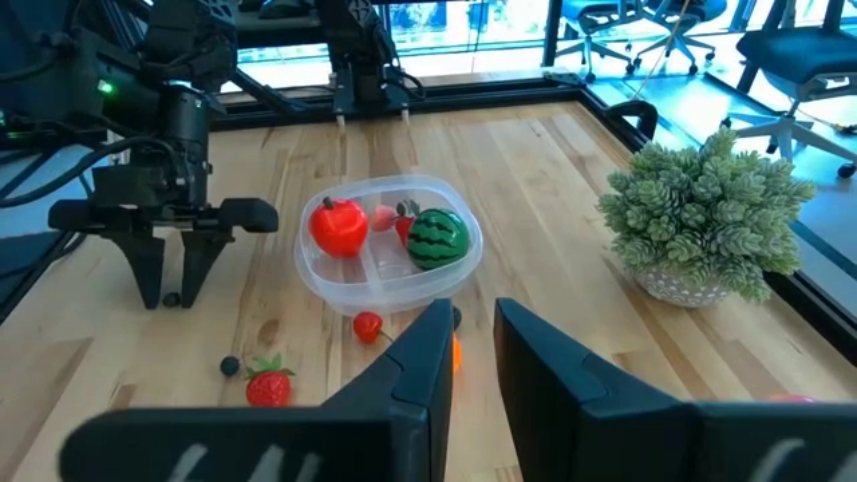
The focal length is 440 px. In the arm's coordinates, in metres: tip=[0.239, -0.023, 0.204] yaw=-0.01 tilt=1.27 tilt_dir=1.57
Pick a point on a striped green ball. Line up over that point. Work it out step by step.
Striped green ball: pixel (438, 237)
Going straight down, the gripper lands: below the picture
Gap right in the picture: about -0.012 m
Gap up in the picture: about 0.240 m
Picture right, in the arm's axes = (cos(yaw), sin(yaw)) = (cos(-0.01), sin(-0.01)) = (1.000, -0.010)
Picture up, in the arm's axes = (-sin(yaw), cos(yaw)) = (0.010, 1.000)
Move = gap right * picture right + gap up * picture up = -0.012 * (1.000, -0.010) + 0.240 * (0.010, 1.000) = (-0.010, 0.240) m
Goal = tip + move = (0.239, -0.023) + (-0.010, 0.240) = (0.229, 0.217) m
Length of the move = sqrt((-0.010)^2 + 0.240^2) = 0.240 m
Lined up to begin with (within 0.02 m)? 0.240 >= 0.02, so no
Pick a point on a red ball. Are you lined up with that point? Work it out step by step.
Red ball: pixel (339, 226)
Going straight down, the gripper lands: below the picture
Gap right in the picture: about -0.109 m
Gap up in the picture: about 0.267 m
Picture right, in the arm's axes = (cos(yaw), sin(yaw)) = (cos(-0.01), sin(-0.01)) = (1.000, -0.010)
Picture up, in the arm's axes = (-sin(yaw), cos(yaw)) = (0.010, 1.000)
Move = gap right * picture right + gap up * picture up = -0.109 * (1.000, -0.010) + 0.267 * (0.010, 1.000) = (-0.106, 0.268) m
Goal = tip + move = (0.239, -0.023) + (-0.106, 0.268) = (0.133, 0.245) m
Length of the move = sqrt((-0.106)^2 + 0.268^2) = 0.288 m
Lined up (within 0.02 m)? 0.288 >= 0.02, so no
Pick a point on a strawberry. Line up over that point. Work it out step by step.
Strawberry: pixel (268, 388)
Going straight down, the gripper lands: below the picture
Gap right in the picture: about -0.136 m
Gap up in the picture: about 0.105 m
Picture right, in the arm's axes = (cos(yaw), sin(yaw)) = (cos(-0.01), sin(-0.01)) = (1.000, -0.010)
Picture up, in the arm's axes = (-sin(yaw), cos(yaw)) = (0.010, 1.000)
Move = gap right * picture right + gap up * picture up = -0.136 * (1.000, -0.010) + 0.105 * (0.010, 1.000) = (-0.135, 0.106) m
Goal = tip + move = (0.239, -0.023) + (-0.135, 0.106) = (0.104, 0.083) m
Length of the move = sqrt((-0.135)^2 + 0.106^2) = 0.172 m
Lined up to begin with (within 0.02 m)? 0.172 >= 0.02, so no
